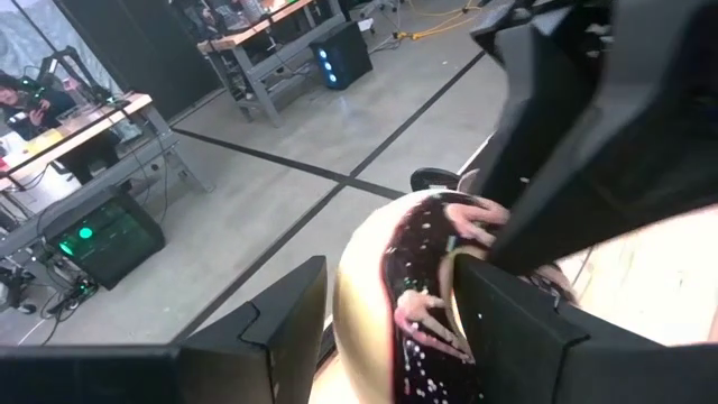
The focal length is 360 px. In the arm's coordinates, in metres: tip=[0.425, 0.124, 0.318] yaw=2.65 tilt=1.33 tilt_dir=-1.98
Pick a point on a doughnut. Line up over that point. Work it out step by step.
Doughnut: pixel (398, 282)
Where the gripper would land: (395, 268)
Error right in the image ~ 0.003 m
Error up in the image ~ -0.016 m
Image right, in the arm's axes = (cos(yaw), sin(yaw)) = (cos(2.65), sin(2.65)) = (-0.882, 0.472)
Image up, in the arm's axes = (-sin(yaw), cos(yaw)) = (-0.472, -0.882)
Move = error right * image right + error up * image up = 0.003 * (-0.882, 0.472) + (-0.016) * (-0.472, -0.882) = (0.005, 0.016) m
Target = tip + move = (0.425, 0.124) + (0.005, 0.016) = (0.430, 0.140) m
Distance to move = sqrt(0.005**2 + 0.016**2) = 0.017 m
Lined up before moving (within 0.02 m)? 0.017 < 0.02, so yes
